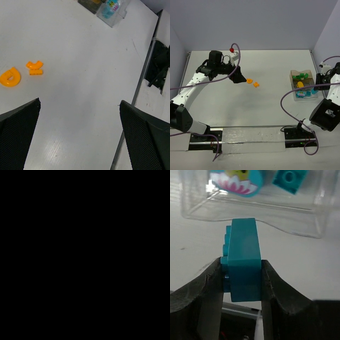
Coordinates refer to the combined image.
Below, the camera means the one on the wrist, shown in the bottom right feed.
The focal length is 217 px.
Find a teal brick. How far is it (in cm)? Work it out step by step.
Location: (246, 245)
Endpoints: (220, 261), (260, 259)
Span in the image = √((260 - 220)² + (261 - 259)²) = 40 px
True span ≈ 2.5 cm
Distance from the camera = focal length · true span / span in the image = 217 · 2.5 / 40 = 13.6 cm
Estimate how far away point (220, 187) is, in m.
0.265
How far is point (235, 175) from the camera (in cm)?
25.0
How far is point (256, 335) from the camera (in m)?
0.381
